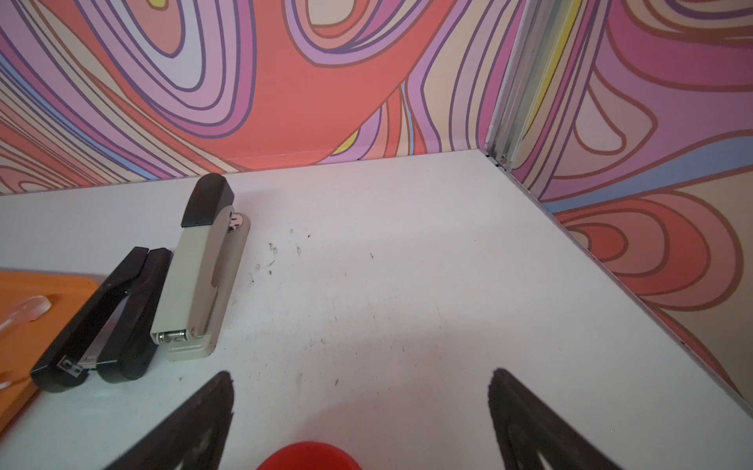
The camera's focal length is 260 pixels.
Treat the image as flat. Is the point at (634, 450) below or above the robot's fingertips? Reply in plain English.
In the image, the point at (634, 450) is below the robot's fingertips.
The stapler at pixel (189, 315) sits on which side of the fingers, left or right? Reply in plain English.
From the hand's current position, the stapler at pixel (189, 315) is to the left.
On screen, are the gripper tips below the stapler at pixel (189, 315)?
Yes.
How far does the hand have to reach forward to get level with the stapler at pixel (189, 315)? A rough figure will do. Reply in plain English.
The approach-axis offset between the TCP and the stapler at pixel (189, 315) is 7 cm.
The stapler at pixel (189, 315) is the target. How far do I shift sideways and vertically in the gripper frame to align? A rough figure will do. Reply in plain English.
Aligning the claw with the stapler at pixel (189, 315) in gripper coordinates takes 12 cm to the left and 4 cm down.
